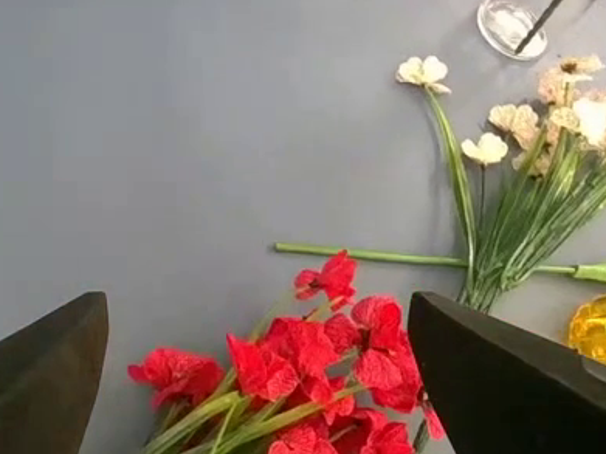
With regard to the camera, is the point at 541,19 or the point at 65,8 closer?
the point at 65,8

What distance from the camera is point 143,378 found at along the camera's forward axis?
21.7cm

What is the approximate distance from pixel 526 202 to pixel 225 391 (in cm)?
21.3

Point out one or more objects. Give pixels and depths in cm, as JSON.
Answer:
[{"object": "red spray", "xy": [327, 385], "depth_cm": 18.3}]

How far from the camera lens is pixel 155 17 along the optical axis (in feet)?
1.017

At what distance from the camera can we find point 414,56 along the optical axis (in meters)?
0.360

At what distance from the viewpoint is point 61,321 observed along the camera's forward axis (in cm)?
8.2

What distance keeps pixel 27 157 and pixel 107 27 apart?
102mm

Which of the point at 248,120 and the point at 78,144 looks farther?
the point at 248,120

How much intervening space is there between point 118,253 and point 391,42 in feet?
0.776

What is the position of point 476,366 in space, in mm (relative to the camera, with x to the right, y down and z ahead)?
(29, 24, 90)

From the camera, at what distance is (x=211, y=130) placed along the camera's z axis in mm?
289

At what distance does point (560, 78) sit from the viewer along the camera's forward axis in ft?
1.131

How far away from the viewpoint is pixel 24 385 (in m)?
0.062

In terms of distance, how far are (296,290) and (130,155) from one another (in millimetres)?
117

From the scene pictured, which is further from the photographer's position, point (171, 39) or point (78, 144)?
point (171, 39)

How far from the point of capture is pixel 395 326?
189 millimetres

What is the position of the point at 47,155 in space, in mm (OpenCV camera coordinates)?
(-138, -39, 253)
